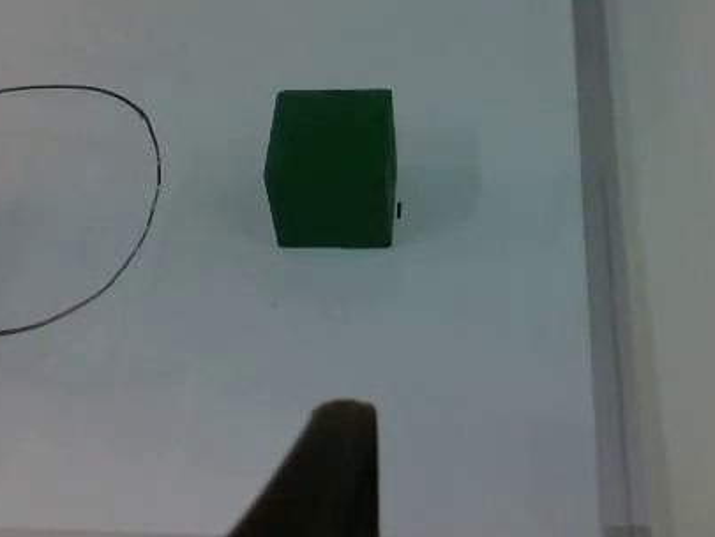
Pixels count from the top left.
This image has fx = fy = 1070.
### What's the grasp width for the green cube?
The green cube: about 5.2 cm.

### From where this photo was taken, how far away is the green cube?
About 42.3 cm from the camera.

